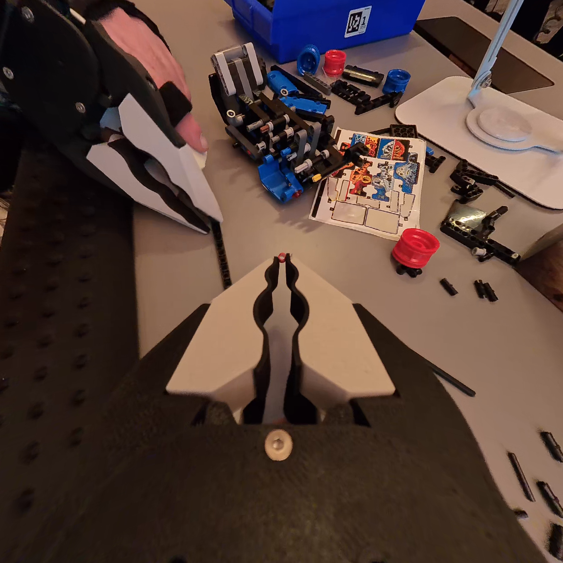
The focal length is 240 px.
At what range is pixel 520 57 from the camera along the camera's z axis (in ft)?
1.28

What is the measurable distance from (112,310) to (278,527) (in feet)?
0.60

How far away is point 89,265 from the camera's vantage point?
185mm

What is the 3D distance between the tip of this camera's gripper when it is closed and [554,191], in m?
0.32

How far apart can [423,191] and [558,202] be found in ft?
0.45

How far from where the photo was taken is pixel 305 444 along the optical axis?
0.05 metres

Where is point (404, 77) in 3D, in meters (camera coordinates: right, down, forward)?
(0.171, -0.283, 0.328)

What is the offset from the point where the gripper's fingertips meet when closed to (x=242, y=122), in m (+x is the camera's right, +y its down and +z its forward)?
(-0.039, -0.143, 0.081)

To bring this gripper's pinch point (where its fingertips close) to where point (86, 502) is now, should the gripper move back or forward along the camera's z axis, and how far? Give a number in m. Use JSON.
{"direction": "back", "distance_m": 0.108}

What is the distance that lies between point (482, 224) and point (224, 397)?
0.29m

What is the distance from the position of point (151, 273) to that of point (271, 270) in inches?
5.45

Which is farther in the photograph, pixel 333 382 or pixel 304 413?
pixel 304 413

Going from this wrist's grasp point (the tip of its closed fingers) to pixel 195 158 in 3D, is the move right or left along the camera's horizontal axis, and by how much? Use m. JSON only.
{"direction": "left", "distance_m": 0.075}

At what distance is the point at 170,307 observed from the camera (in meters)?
0.19

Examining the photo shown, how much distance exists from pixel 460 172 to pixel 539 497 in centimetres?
27.7

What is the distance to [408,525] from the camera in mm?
40

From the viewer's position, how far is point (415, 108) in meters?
0.32

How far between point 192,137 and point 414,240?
0.21 metres

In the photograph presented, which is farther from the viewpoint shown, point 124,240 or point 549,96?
point 549,96

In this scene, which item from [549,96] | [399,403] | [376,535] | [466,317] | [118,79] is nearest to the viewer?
[376,535]

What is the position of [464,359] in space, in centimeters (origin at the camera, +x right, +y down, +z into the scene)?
(13.9, 5.9, 17.9)

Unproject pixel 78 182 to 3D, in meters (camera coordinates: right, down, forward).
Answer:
(-0.191, -0.093, 0.223)

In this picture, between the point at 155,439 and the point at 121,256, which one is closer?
the point at 155,439

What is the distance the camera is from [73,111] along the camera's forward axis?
16.0 cm

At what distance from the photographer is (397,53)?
38.8cm

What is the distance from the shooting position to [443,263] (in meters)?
0.22

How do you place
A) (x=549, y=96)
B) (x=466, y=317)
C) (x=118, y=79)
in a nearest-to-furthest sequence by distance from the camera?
1. (x=118, y=79)
2. (x=466, y=317)
3. (x=549, y=96)
